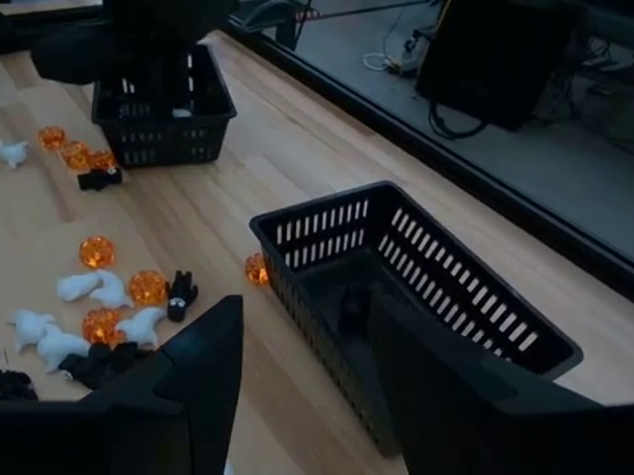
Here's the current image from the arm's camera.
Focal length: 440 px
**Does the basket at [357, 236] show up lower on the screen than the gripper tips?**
No

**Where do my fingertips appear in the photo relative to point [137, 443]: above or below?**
Above

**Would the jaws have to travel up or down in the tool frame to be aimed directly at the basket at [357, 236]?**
Down

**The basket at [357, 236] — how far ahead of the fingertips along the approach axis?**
Approximately 0.200 m

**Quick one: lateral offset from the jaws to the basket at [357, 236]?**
Right by 0.053 m

